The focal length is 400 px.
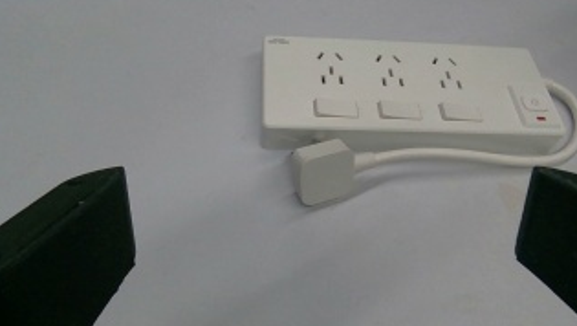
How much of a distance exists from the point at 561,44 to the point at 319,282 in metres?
0.319

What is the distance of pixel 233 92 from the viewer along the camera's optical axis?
294 millimetres

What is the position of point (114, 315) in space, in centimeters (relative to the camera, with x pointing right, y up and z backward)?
(-9.1, -8.0, -20.5)

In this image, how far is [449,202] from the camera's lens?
25.5cm

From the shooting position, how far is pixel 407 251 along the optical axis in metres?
0.235

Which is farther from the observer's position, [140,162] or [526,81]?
[526,81]

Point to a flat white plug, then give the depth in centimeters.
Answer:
[325,171], 23.4 centimeters

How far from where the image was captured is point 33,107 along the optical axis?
27.1cm

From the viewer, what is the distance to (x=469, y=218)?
250mm

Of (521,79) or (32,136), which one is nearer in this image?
(32,136)

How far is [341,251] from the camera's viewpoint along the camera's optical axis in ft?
0.761

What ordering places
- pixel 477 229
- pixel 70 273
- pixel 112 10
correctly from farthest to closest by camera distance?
pixel 112 10
pixel 477 229
pixel 70 273

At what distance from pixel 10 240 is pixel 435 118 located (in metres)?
0.251

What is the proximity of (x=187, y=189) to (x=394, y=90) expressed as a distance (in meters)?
0.155

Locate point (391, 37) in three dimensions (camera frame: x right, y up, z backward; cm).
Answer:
(8.8, 10.7, -33.9)

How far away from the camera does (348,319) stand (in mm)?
212

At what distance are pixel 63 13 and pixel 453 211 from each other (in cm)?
33.2

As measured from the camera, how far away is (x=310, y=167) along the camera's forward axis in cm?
22.9
